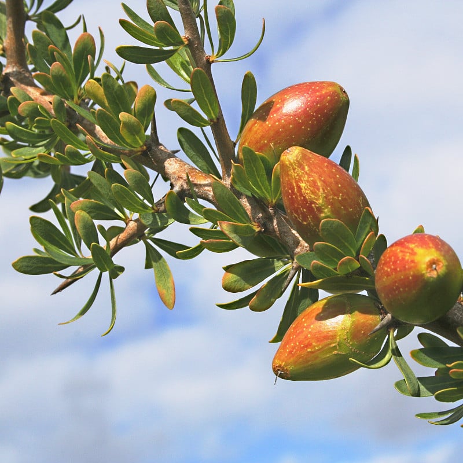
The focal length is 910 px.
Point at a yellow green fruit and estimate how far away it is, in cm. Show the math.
Pixel: (298, 120)
Endpoints: (239, 144), (348, 101)
Size in pixels = √((348 − 239)² + (144 − 101)²) = 117 px
Physical size ≈ 3.7 cm
Depth = focal length × physical size ÷ size in pixels = 910 × 3.7 ÷ 117 = 28.8 cm
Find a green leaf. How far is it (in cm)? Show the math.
Pixel: (342, 283)
Endpoints: (301, 284), (374, 283)
Size in pixels = √((374 − 301)² + (284 − 283)²) = 73 px
Physical size ≈ 2.2 cm
Depth = focal length × physical size ÷ size in pixels = 910 × 2.2 ÷ 73 = 27.4 cm
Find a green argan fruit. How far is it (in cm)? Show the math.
Pixel: (330, 338)
Endpoints: (274, 372), (377, 311)
Size in pixels = √((377 − 274)² + (372 − 311)²) = 120 px
Physical size ≈ 3.5 cm
Depth = focal length × physical size ÷ size in pixels = 910 × 3.5 ÷ 120 = 26.5 cm
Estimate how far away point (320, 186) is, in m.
0.264
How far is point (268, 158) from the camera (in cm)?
28.7
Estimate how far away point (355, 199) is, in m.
0.269
